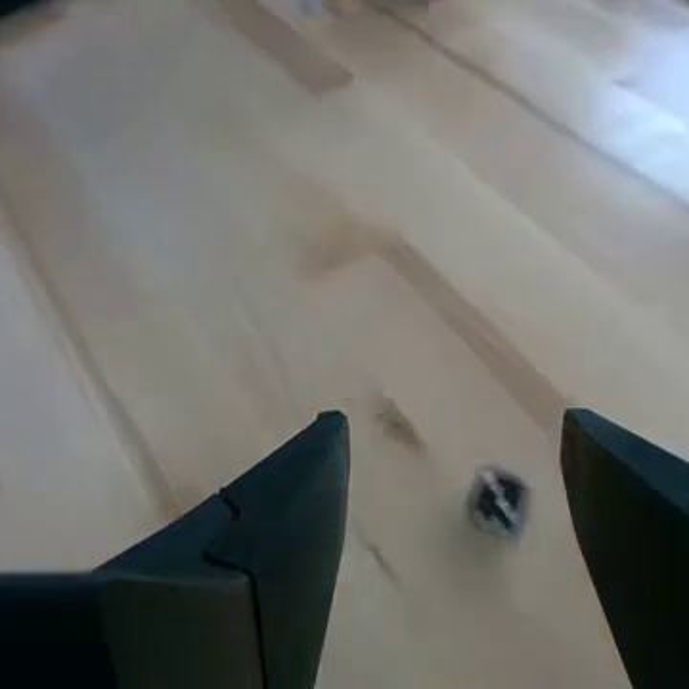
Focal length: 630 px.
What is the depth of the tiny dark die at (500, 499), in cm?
18.0
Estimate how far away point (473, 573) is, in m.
0.169
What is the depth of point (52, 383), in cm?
21.7
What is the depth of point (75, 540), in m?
0.183
